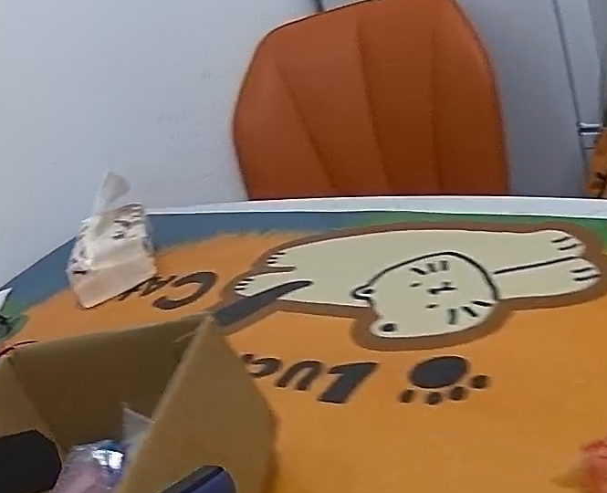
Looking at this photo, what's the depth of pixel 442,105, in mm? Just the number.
1113
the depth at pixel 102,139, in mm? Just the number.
1050
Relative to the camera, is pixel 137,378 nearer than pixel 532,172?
yes
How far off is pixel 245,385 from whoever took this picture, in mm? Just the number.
340
